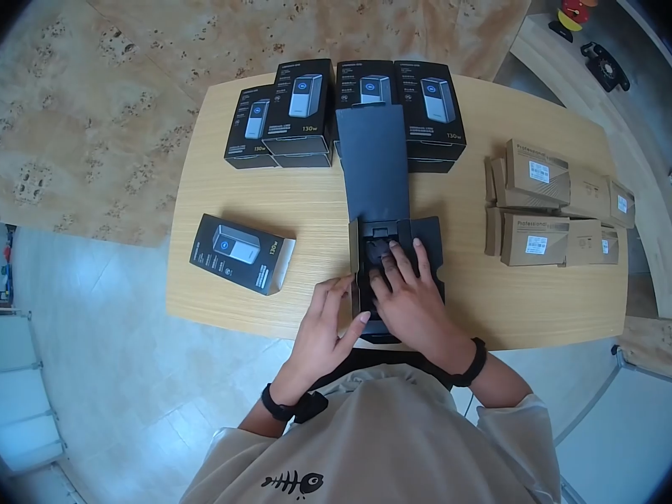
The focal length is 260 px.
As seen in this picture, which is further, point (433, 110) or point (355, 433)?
point (433, 110)

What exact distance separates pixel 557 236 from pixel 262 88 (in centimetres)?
64.7

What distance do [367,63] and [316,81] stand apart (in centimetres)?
9.8

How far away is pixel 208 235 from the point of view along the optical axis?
44.1cm

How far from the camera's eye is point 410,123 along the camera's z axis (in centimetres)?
34.2

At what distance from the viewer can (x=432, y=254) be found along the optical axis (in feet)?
1.227

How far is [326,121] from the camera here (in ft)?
1.217

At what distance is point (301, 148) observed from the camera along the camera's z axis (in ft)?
1.374

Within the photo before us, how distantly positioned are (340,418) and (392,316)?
7.13 inches

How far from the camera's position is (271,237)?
42.5cm

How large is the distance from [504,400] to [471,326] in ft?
0.529

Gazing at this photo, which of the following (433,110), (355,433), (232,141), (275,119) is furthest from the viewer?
(232,141)

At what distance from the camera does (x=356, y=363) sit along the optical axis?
48.6 cm

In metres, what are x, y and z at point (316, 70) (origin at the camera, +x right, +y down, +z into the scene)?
(-0.034, -0.322, 0.374)

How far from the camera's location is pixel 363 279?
1.300ft

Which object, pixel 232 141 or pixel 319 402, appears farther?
pixel 232 141

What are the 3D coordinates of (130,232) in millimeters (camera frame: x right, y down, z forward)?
(-1095, -112, 1059)

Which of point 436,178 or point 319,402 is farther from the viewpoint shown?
point 436,178

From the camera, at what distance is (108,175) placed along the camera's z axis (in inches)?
28.23

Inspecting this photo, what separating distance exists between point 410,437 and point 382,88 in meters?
0.519

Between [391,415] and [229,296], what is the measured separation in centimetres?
37.4

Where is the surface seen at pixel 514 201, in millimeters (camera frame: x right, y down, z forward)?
(310, -89, 366)

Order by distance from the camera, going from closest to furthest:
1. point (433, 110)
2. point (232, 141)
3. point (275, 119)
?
point (433, 110), point (275, 119), point (232, 141)
